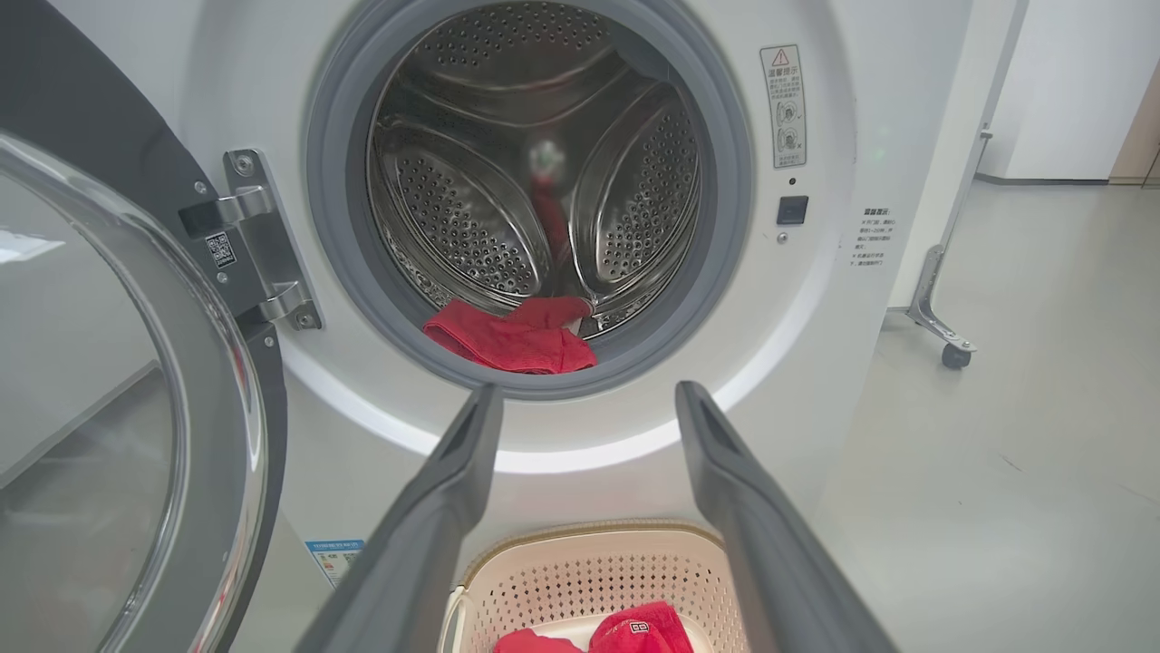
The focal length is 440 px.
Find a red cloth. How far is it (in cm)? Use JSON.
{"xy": [521, 341], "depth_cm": 40.0}
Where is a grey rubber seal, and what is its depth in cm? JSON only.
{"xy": [388, 25], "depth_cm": 25.6}
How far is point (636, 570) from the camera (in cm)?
47.3
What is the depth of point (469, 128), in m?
0.56
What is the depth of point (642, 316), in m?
0.38
